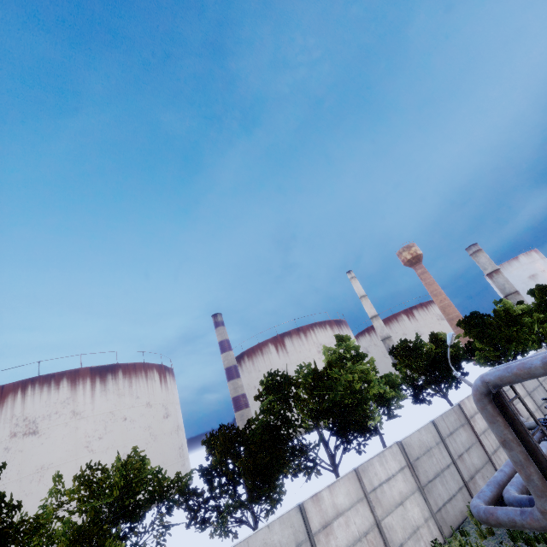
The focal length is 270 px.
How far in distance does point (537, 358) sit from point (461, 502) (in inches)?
345

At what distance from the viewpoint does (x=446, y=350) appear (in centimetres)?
2283

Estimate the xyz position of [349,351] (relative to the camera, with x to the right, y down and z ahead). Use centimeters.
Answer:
(620, 634, 2217)

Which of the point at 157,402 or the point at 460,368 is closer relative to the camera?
the point at 460,368

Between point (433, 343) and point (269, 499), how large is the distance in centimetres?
2052

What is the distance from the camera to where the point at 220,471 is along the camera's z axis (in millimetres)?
14500

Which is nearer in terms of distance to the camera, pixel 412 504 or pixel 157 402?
pixel 412 504

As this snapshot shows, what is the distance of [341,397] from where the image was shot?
15172mm

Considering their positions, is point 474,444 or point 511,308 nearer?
point 474,444

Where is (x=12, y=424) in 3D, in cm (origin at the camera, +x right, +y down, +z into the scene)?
(-4970, 2872, 5206)

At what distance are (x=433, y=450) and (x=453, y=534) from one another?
118 inches

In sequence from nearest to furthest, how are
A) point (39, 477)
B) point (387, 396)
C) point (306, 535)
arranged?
1. point (306, 535)
2. point (387, 396)
3. point (39, 477)

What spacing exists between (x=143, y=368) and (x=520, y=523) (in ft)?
251

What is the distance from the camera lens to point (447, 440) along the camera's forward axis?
553 inches

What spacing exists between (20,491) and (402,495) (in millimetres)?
67575

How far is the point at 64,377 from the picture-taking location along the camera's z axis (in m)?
58.7

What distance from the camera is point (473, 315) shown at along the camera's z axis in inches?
1212

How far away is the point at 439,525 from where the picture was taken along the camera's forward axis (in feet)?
37.4

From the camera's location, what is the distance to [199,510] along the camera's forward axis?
12.0m

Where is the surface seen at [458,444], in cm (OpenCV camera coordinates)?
(963, 892, 1423)

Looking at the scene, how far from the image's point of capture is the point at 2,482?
47.7 meters

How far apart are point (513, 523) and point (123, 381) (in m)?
73.0

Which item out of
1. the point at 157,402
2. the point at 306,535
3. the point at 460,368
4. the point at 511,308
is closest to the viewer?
the point at 306,535
